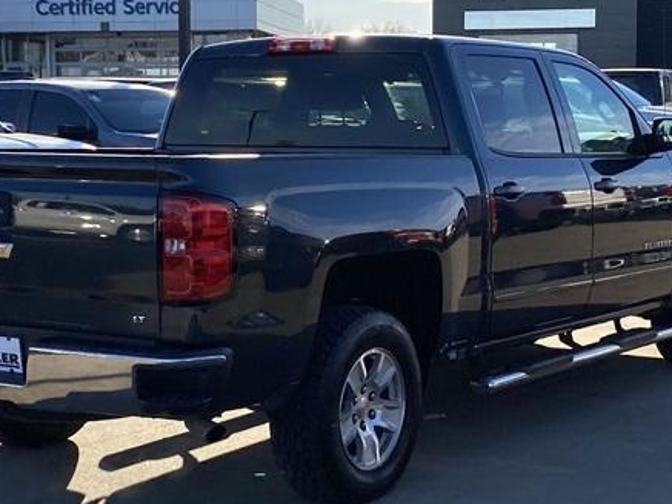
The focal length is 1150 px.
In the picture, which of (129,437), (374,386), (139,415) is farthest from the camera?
(129,437)

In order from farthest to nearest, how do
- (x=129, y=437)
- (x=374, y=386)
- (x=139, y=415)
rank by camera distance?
(x=129, y=437) > (x=374, y=386) > (x=139, y=415)

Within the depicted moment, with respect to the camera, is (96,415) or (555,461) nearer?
(96,415)

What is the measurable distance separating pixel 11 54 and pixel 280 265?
129 ft

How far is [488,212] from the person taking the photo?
17.8 ft

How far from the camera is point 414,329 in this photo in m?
5.41

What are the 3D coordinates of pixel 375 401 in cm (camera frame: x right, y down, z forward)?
(17, 65, 500)

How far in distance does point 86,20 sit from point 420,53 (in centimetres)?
3412

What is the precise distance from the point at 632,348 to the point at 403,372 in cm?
204

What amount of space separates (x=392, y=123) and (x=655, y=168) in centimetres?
198

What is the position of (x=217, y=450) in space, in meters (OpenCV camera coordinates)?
(-0.59, 0.98, 5.69)

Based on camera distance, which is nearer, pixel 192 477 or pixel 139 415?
pixel 139 415

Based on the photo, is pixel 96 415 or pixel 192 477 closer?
pixel 96 415

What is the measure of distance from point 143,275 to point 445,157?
5.81ft

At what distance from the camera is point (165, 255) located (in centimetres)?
403

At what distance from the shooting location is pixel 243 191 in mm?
4165

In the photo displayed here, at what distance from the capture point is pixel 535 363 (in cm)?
584

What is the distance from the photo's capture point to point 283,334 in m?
4.39

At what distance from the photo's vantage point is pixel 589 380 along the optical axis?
723 centimetres

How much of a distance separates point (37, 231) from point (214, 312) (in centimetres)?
75

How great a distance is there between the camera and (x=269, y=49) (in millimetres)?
6027

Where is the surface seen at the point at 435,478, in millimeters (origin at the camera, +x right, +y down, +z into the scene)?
(454, 1033, 5288)

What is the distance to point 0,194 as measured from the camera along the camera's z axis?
14.2 ft
